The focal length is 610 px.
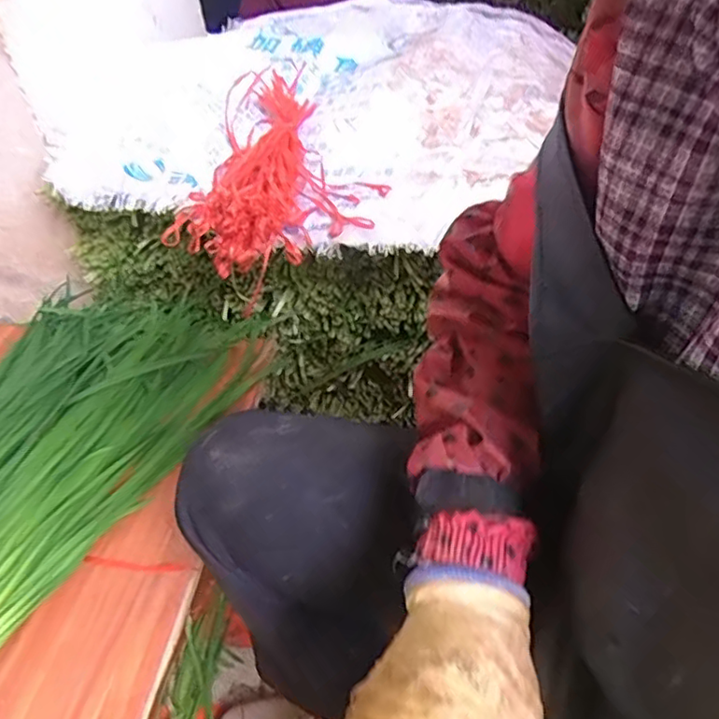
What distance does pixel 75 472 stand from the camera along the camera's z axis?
571 mm

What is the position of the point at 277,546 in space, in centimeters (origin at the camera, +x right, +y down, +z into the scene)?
(-5.6, 12.9, 41.8)

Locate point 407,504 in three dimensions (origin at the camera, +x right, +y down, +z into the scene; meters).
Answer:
(0.034, 0.103, 0.429)

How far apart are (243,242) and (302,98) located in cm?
45.3

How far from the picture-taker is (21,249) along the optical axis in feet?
2.976

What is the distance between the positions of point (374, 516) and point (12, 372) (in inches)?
18.52

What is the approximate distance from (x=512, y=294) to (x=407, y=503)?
167mm

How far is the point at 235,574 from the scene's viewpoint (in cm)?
43.6

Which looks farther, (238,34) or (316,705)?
(238,34)

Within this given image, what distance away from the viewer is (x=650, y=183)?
0.680 feet

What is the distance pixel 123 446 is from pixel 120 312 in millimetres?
251

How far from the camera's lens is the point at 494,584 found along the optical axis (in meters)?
0.296

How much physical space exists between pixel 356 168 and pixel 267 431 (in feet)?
1.665

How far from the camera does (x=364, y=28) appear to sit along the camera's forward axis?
1224 mm

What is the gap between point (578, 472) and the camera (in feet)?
0.972

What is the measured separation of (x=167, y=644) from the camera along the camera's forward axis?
48.0 centimetres

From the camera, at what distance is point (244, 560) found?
0.425 metres

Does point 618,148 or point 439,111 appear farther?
point 439,111

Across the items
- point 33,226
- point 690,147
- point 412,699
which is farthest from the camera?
point 33,226

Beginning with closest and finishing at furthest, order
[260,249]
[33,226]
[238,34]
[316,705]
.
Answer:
[316,705] < [260,249] < [33,226] < [238,34]

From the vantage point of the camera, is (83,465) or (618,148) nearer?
(618,148)

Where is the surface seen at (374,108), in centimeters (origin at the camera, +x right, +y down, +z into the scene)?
(2.4, -38.8, 93.9)

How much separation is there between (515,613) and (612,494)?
0.280ft
